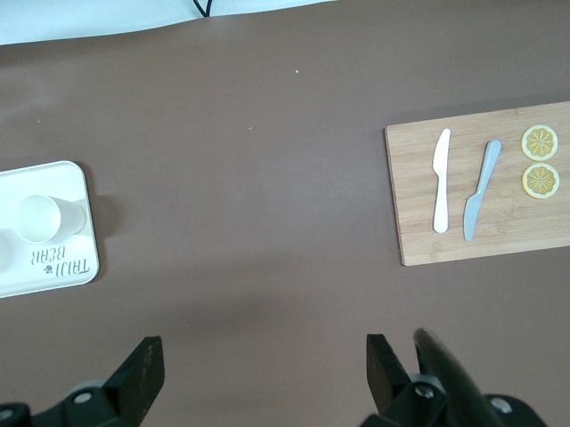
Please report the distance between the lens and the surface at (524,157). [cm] The depth is 56.6 cm.
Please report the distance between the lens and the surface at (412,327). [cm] The depth is 58.6 cm.
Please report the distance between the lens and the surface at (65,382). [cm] The depth is 61.0 cm.
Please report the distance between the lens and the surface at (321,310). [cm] The depth is 59.3 cm.
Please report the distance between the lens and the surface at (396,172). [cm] The depth is 57.6 cm.
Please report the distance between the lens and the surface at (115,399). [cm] The depth is 11.1 cm.
